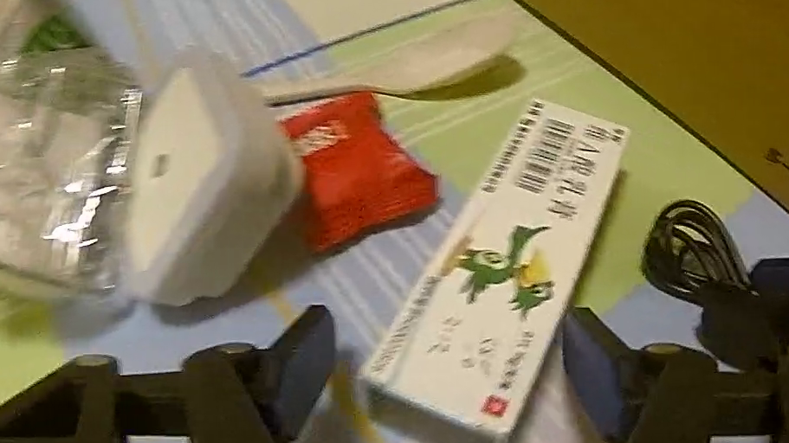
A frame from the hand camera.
how wide the white carton at [456, 363] is, in centimetres?
For the white carton at [456, 363], the width is 3.6 centimetres.
